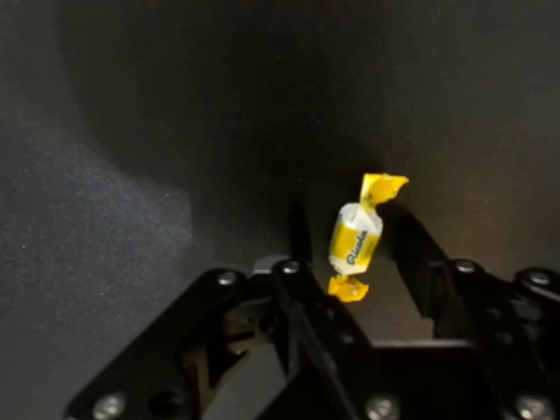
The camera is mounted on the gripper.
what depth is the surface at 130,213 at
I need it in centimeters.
Its depth is about 17 centimetres.
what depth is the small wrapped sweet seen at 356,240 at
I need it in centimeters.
Its depth is about 15 centimetres.
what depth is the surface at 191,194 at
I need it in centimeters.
Its depth is about 16 centimetres.
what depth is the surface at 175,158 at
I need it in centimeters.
Its depth is about 16 centimetres.
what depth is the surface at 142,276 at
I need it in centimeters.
Its depth is about 18 centimetres.
